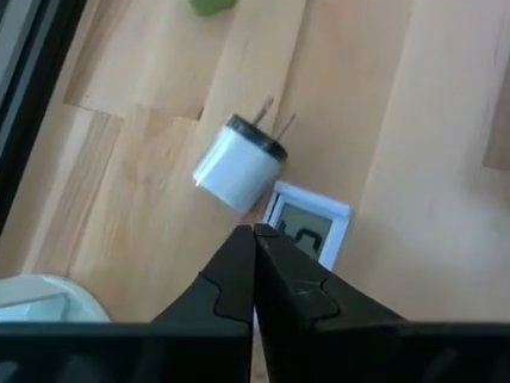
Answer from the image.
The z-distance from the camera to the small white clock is 18 centimetres.
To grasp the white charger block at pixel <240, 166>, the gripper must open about 3 centimetres.
